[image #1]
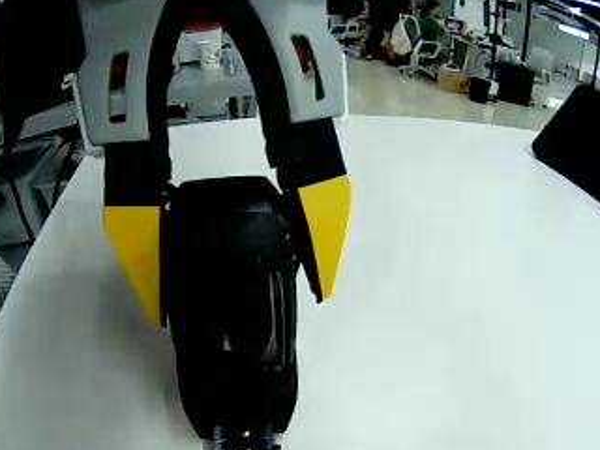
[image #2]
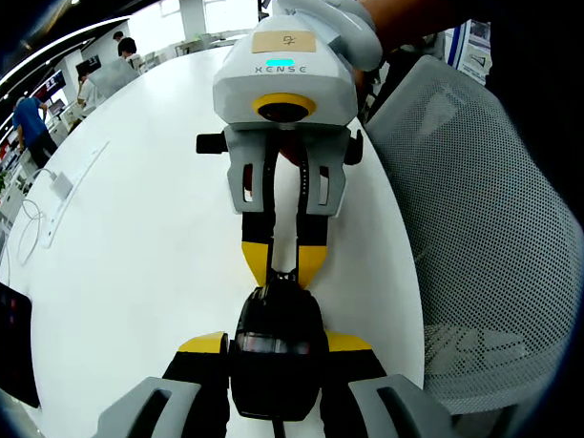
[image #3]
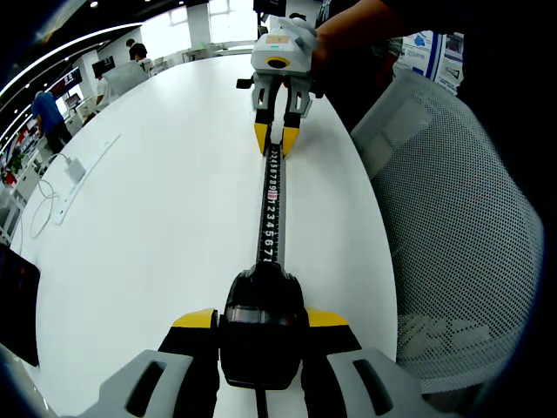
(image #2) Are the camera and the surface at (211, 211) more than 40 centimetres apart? No
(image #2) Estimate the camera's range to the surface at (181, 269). It's roughly 17.4 centimetres from the lens.
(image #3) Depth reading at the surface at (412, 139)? I'd say 20.1 centimetres.
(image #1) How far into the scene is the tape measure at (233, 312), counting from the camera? The depth is 11.7 centimetres.
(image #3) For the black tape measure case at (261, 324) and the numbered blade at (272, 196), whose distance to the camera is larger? The numbered blade is the more distant one.
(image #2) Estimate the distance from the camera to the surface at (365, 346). Looks like 7.6 centimetres.
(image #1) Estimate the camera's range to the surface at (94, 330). Depth: 18.6 centimetres.
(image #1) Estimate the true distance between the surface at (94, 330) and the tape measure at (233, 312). Around 11.6 centimetres, point to point.
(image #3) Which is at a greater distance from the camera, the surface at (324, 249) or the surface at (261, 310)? The surface at (324, 249) is further away.
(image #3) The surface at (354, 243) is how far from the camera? Somewhere near 19.6 centimetres.
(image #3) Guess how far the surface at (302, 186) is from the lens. It's 23.9 centimetres away.
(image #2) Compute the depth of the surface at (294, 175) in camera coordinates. Around 24.8 centimetres.
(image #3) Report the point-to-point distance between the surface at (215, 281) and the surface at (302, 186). Around 15.8 centimetres, point to point.
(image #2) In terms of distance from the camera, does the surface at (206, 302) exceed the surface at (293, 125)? Yes
